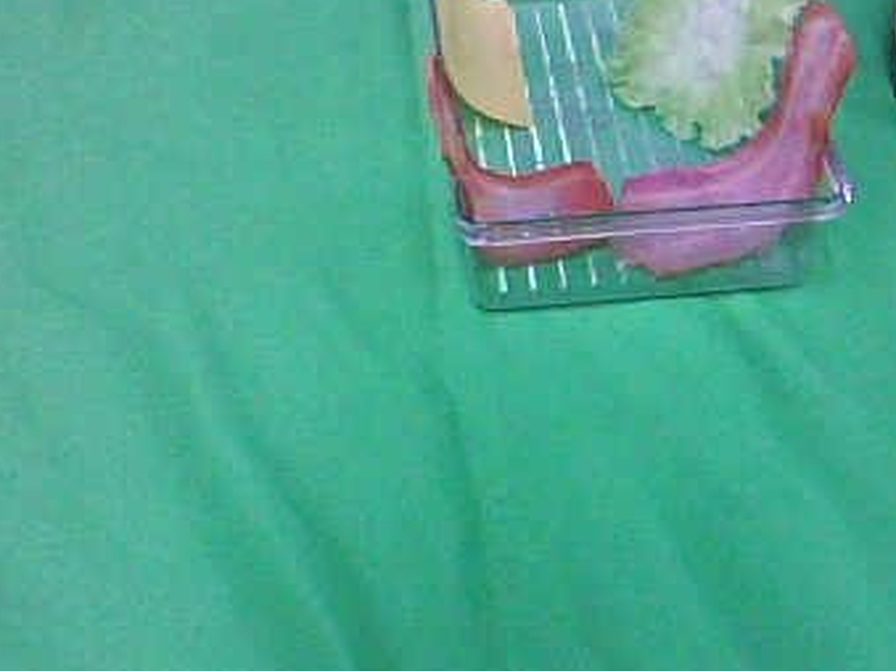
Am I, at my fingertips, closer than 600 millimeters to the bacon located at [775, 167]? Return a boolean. True
